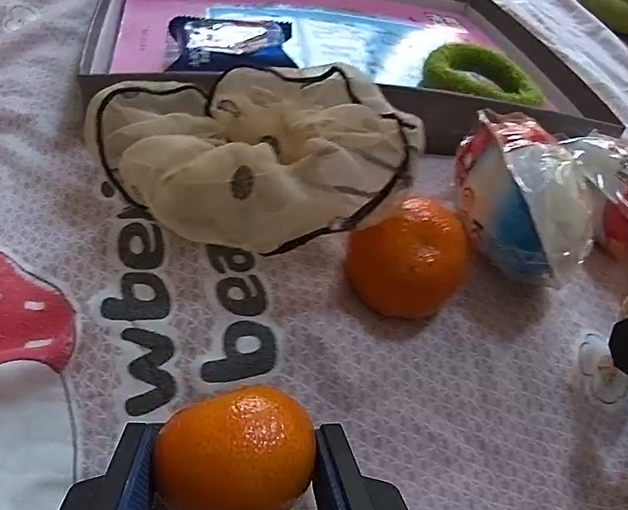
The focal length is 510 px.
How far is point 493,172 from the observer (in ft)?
0.559

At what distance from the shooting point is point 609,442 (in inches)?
6.13

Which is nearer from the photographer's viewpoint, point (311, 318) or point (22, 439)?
point (22, 439)

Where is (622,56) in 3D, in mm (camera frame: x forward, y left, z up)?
(474, -355, 229)

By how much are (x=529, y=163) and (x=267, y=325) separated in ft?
0.344

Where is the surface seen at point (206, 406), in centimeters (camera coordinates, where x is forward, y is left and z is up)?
(10.6, 2.3, -3.3)

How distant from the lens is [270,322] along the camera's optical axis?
158 millimetres

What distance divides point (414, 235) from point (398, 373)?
43 mm

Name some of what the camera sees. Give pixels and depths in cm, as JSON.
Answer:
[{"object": "cream scrunchie", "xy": [258, 169], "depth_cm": 14.2}, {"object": "mandarin", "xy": [235, 458], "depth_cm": 9.6}]

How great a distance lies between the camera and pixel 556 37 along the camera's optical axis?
0.464 m

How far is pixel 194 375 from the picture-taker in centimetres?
14.3

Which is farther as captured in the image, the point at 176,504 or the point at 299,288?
the point at 299,288

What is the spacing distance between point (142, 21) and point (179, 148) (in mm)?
207

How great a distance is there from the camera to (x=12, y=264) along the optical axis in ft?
0.492

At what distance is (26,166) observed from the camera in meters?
0.185

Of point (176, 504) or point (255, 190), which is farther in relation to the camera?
point (255, 190)

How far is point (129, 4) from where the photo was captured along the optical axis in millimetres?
313

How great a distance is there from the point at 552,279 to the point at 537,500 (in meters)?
0.073
